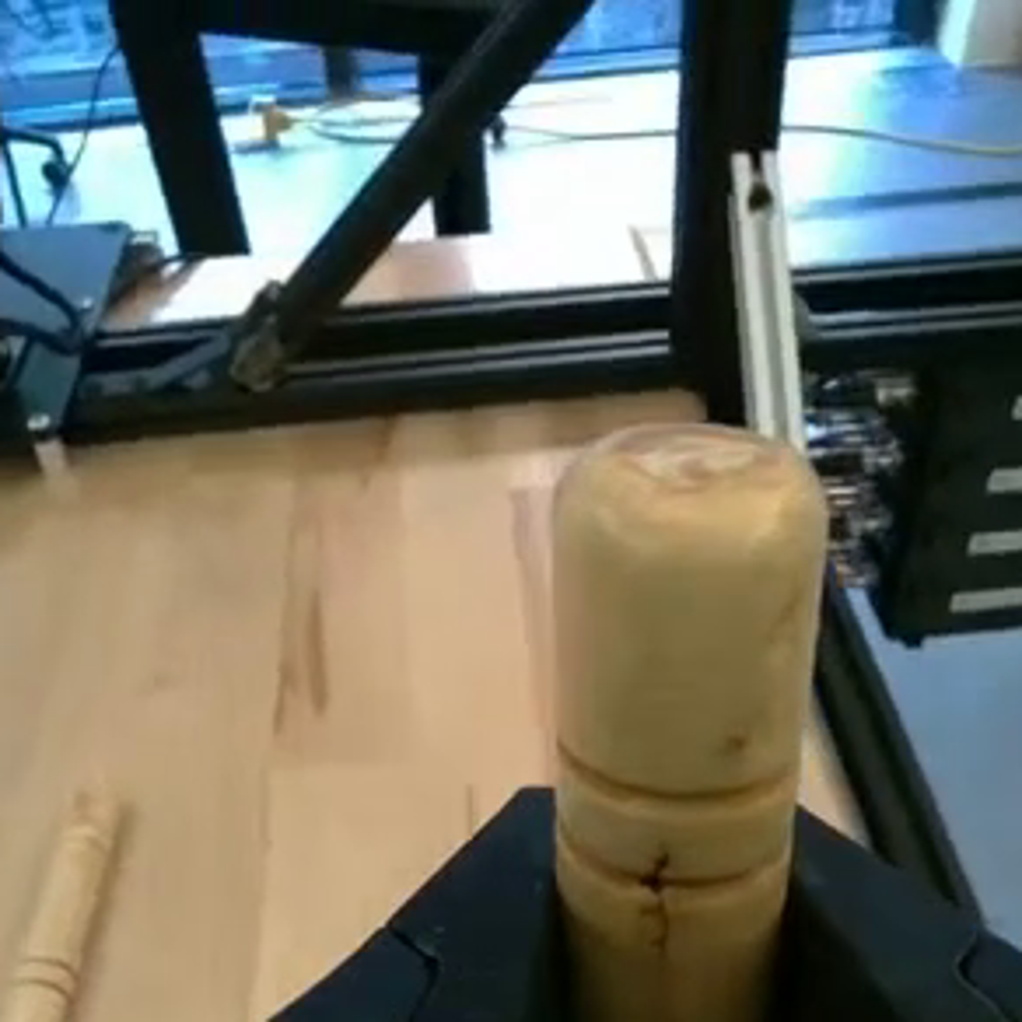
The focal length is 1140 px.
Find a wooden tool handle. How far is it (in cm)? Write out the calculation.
Position in the image: (687, 806)
Endpoints: (554, 841), (792, 841)
Span in pixels = 792 - 554 = 238 px
True span ≈ 1.6 cm
Distance from the camera = focal length × true span / span in pixels = 1140 × 1.6 / 238 = 7.7 cm
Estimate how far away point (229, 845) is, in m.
0.37
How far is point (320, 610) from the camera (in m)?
0.45
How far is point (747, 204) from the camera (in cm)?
47.1
